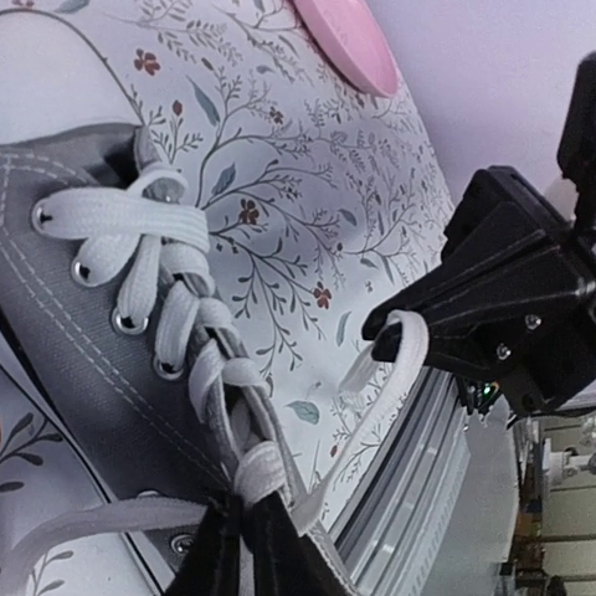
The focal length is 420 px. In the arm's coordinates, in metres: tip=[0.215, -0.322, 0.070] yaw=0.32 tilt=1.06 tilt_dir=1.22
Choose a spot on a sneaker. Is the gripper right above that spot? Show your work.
Sneaker: pixel (63, 245)
Spot straight below the gripper: (111, 476)
Offset right in the picture ≈ -0.043 m
Offset up in the picture ≈ 0.062 m
Picture right, in the arm's axes = (cos(yaw), sin(yaw)) = (cos(0.32), sin(0.32)) = (0.949, 0.315)
Picture up, in the arm's axes = (-sin(yaw), cos(yaw)) = (-0.315, 0.949)
Move = offset right * picture right + offset up * picture up = -0.043 * (0.949, 0.315) + 0.062 * (-0.315, 0.949) = (-0.060, 0.045) m
Goal = tip + move = (0.215, -0.322) + (-0.060, 0.045) = (0.155, -0.277) m
Length of the move = sqrt((-0.060)^2 + 0.045^2) = 0.075 m
Lined up (within 0.02 m)? 0.075 >= 0.02, so no
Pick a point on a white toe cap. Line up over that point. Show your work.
White toe cap: pixel (30, 77)
Spot straight below the gripper: (111, 476)
Offset right in the picture ≈ -0.064 m
Offset up in the picture ≈ 0.106 m
Picture right, in the arm's axes = (cos(yaw), sin(yaw)) = (cos(0.32), sin(0.32)) = (0.949, 0.315)
Picture up, in the arm's axes = (-sin(yaw), cos(yaw)) = (-0.315, 0.949)
Move = offset right * picture right + offset up * picture up = -0.064 * (0.949, 0.315) + 0.106 * (-0.315, 0.949) = (-0.094, 0.080) m
Goal = tip + move = (0.215, -0.322) + (-0.094, 0.080) = (0.121, -0.242) m
Length of the move = sqrt((-0.094)^2 + 0.080^2) = 0.123 m
Lined up already (within 0.02 m)? 0.123 >= 0.02, so no
